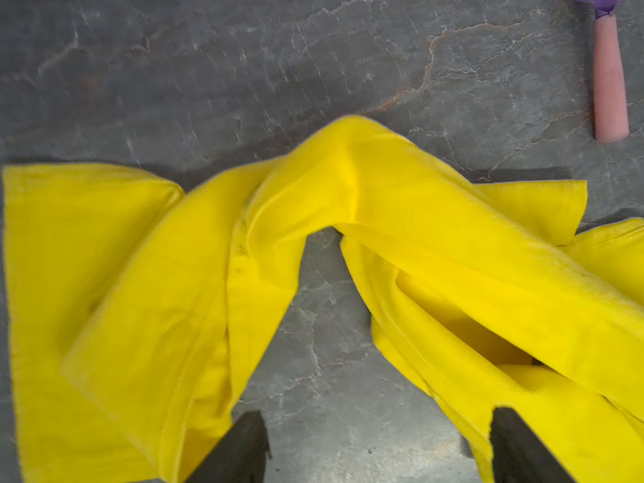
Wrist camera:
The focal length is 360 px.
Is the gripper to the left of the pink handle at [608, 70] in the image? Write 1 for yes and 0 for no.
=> 1
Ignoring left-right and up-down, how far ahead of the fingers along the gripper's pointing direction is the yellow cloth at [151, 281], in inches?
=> 5.1 inches ahead.
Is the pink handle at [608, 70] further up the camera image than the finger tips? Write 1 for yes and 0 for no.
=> 1.
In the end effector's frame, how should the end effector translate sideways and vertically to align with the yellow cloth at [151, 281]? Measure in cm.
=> The gripper should go 14.2 centimetres left and 4.5 centimetres down.
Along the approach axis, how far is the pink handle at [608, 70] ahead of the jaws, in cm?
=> I'd say 28.3 centimetres.
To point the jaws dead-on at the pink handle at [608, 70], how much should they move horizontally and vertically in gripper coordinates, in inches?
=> The alignment correction needed for the pink handle at [608, 70] in the end effector's frame is 8.5 inches right and 2.5 inches up.
